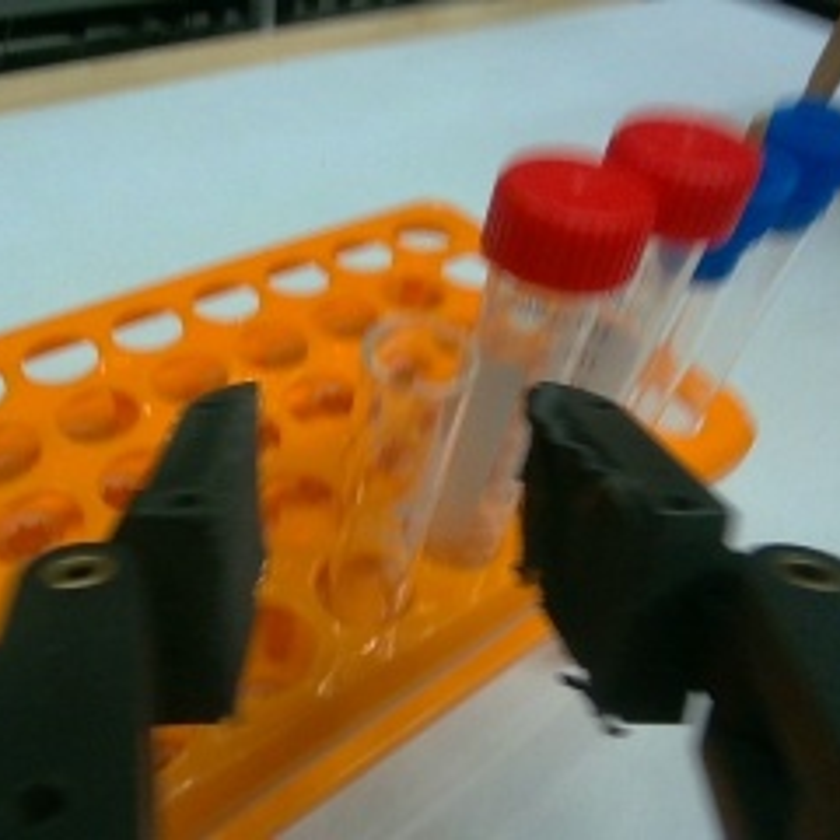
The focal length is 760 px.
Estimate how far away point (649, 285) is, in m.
0.11
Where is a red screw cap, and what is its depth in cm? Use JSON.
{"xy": [568, 218], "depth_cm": 9.1}
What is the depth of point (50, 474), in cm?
15.6
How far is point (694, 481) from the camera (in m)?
0.08
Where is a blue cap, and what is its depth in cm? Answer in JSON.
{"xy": [824, 134], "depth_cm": 12.8}
